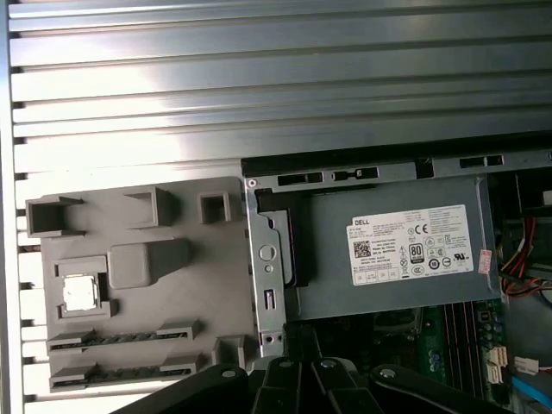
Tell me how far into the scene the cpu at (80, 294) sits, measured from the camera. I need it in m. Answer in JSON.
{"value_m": 0.349}

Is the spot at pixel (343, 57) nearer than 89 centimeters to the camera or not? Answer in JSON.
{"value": true}

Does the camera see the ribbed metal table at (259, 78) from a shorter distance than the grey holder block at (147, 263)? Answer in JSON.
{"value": false}

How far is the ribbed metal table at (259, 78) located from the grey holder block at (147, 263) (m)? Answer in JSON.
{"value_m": 0.249}

